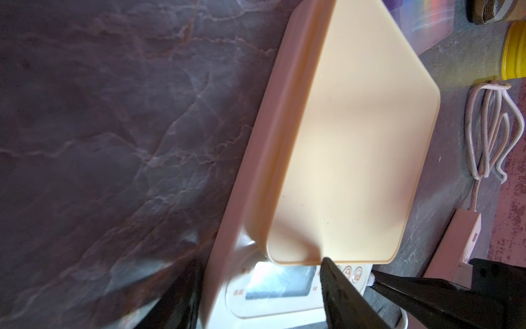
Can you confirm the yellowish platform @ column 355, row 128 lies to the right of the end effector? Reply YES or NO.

YES

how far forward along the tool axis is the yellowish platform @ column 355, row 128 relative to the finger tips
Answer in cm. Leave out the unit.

3.2

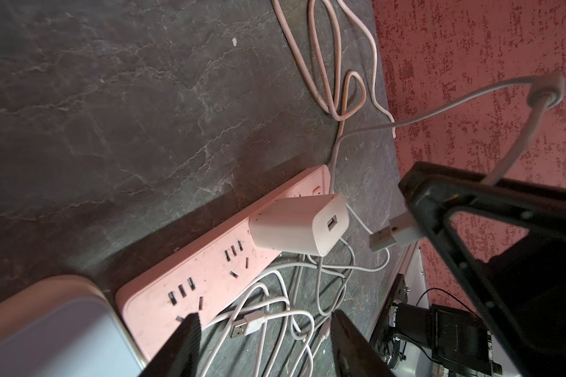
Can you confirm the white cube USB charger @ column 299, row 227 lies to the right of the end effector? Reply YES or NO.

YES

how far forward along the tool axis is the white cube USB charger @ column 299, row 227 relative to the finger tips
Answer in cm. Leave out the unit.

5.2

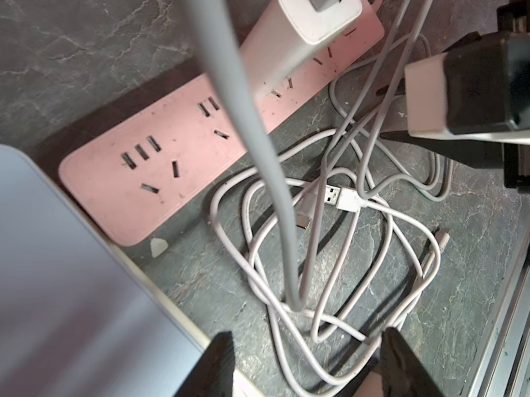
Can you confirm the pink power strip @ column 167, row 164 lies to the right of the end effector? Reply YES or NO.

NO

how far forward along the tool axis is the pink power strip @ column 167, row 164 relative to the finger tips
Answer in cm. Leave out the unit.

7.2

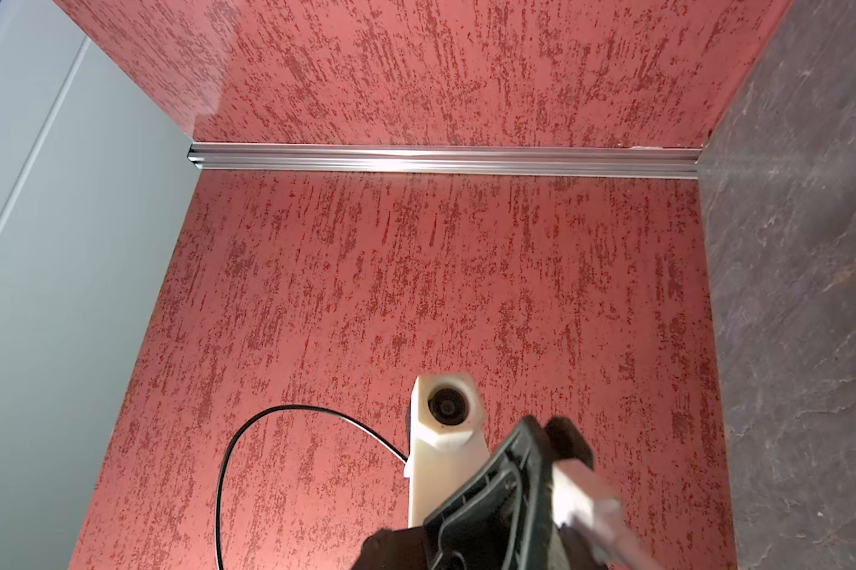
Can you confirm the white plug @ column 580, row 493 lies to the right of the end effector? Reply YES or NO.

YES

